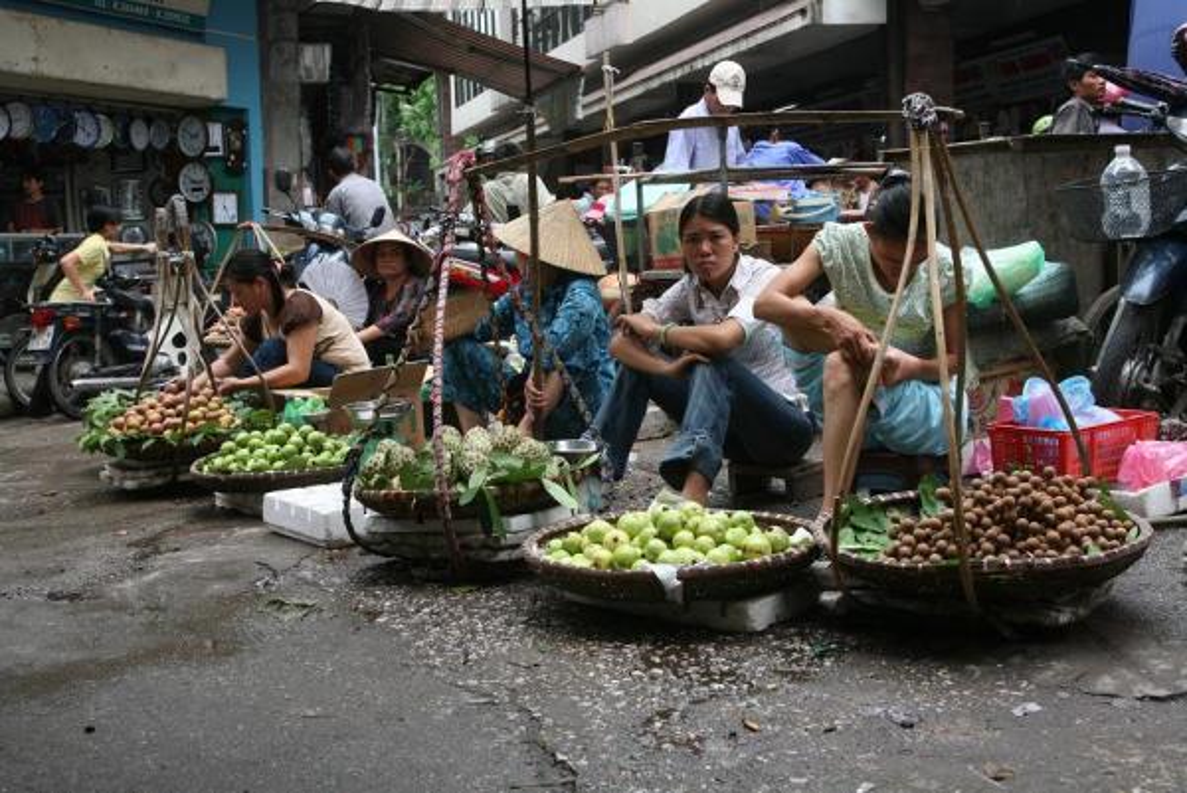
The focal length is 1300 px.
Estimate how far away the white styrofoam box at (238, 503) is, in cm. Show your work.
Edge pixels: (214, 503), (263, 505)
Physical span ≈ 21.4 cm
Span in pixels = √((263 − 214)² + (505 − 503)²) = 49 px
Depth = focal length × physical span / span in pixels = 1300 × 21.4 / 49 = 567.8 cm
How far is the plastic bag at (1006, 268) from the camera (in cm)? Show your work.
Edge pixels: (962, 261), (1045, 261)
Physical span ≈ 31.6 cm
Span in pixels = 1045 − 962 = 83 px
Depth = focal length × physical span / span in pixels = 1300 × 31.6 / 83 = 494.9 cm
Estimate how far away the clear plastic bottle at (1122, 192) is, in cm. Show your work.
Edge pixels: (1123, 144), (1127, 239)
Physical span ≈ 36.1 cm
Span in pixels = √((1127 − 1123)² + (239 − 144)²) = 95 px
Depth = focal length × physical span / span in pixels = 1300 × 36.1 / 95 = 494.0 cm
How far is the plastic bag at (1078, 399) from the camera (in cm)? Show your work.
Edge pixels: (1012, 419), (1116, 415)
Physical span ≈ 36.1 cm
Span in pixels = √((1116 − 1012)² + (419 − 415)²) = 104 px
Depth = focal length × physical span / span in pixels = 1300 × 36.1 / 104 = 451.2 cm
